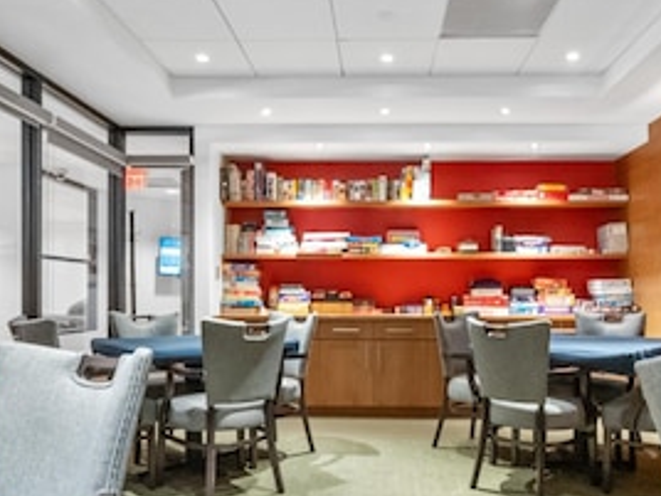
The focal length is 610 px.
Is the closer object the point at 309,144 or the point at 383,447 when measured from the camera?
the point at 383,447

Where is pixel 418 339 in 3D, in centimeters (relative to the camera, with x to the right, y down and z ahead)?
(86, 89, 573)

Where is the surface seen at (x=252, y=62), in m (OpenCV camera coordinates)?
(-0.57, -1.40, 4.87)

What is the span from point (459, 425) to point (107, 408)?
449 cm

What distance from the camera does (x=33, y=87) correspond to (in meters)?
4.70

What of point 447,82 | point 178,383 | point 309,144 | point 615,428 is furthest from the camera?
point 309,144

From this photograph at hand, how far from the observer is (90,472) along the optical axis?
4.02 feet

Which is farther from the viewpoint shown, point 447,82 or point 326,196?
point 326,196

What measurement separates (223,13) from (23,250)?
2160 millimetres

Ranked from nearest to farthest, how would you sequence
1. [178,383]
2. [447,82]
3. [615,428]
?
[615,428]
[178,383]
[447,82]

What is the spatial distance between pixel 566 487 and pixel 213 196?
13.4ft

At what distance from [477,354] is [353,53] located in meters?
2.46

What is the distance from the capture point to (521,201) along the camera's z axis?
19.8ft

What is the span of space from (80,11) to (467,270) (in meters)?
4.27

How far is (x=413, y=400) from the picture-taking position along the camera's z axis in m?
5.65

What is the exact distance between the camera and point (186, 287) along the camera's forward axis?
235 inches

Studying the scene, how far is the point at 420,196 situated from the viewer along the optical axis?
6133 mm

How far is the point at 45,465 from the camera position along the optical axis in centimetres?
133

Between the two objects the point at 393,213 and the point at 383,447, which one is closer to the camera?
the point at 383,447

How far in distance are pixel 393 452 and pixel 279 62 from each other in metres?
3.07

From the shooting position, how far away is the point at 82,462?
1250 millimetres

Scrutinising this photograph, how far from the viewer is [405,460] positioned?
4.09m

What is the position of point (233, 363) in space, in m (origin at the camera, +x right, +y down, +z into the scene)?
(-0.51, 0.64, 3.28)
